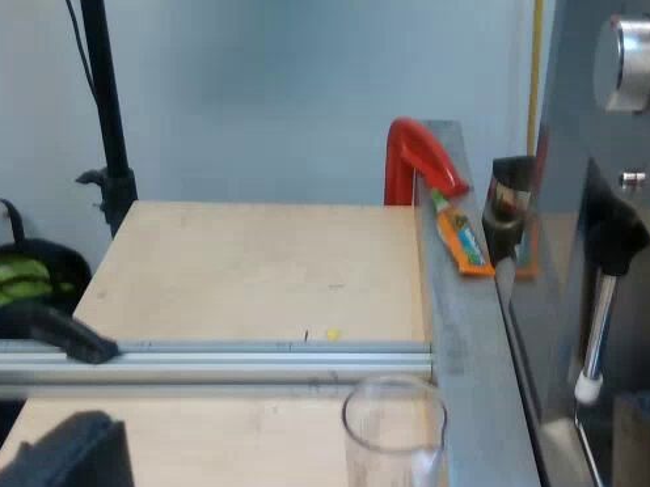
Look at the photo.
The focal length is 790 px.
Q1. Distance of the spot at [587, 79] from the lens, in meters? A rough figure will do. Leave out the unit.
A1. 0.4

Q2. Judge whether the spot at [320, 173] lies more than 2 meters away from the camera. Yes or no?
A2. No

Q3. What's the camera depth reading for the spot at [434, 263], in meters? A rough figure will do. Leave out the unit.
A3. 0.6

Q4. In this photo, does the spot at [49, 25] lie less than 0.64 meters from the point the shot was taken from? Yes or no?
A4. No

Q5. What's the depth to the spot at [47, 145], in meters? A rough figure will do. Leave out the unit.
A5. 1.3

